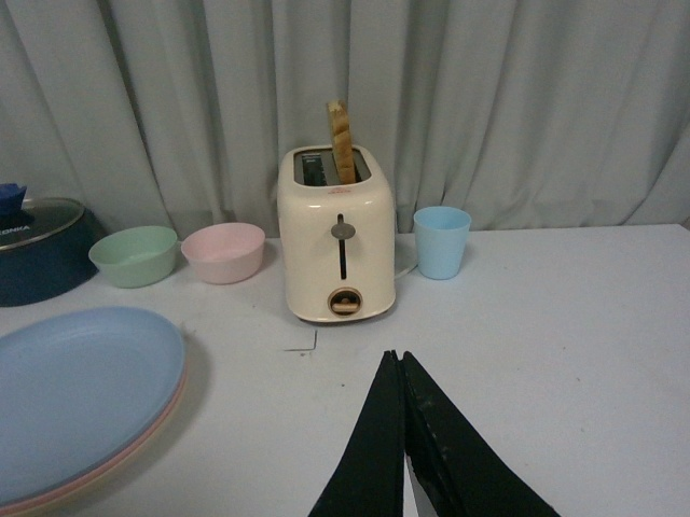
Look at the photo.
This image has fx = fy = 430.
What's the z-distance of point (264, 172) from the camera?
[A] 343 mm
[B] 646 mm
-> [B]
Would you say point (540, 135) sits under 1000 mm away from the camera?
[A] No
[B] Yes
-> [B]
How much more distant from the viewpoint is point (219, 246) than point (421, 501)?
[A] 602 mm
[B] 912 mm
-> [A]
Point (178, 429) or point (249, 176): which one is nearer the camera?
[A] point (178, 429)
[B] point (249, 176)
-> [A]
Guess how far point (190, 411) is from the lens.
[A] 209 mm
[B] 585 mm
[C] 415 mm
[D] 295 mm
-> [C]
What is the true 3D distance from point (264, 172) to point (178, 429)?
[A] 197 mm
[B] 384 mm
-> [B]
Tell me how far it is between point (540, 135) and point (249, 176).
[A] 629 mm
[B] 432 mm
-> [B]
